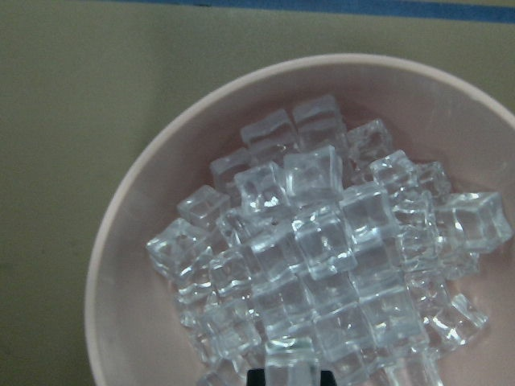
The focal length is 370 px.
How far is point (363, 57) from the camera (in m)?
0.14
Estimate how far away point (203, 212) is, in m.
0.19
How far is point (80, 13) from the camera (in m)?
0.23
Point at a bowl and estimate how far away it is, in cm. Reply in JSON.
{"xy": [442, 120], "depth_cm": 16.1}
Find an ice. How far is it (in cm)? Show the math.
Position in the image: (314, 172)
Opposite edges: (285, 181), (342, 171)
Apparent size = sqrt((342 - 285)**2 + (181 - 171)**2) = 58 px
Physical size ~ 2.8 cm
Distance = focal length * physical size / apparent size = 370 * 2.8 / 58 = 17.9 cm
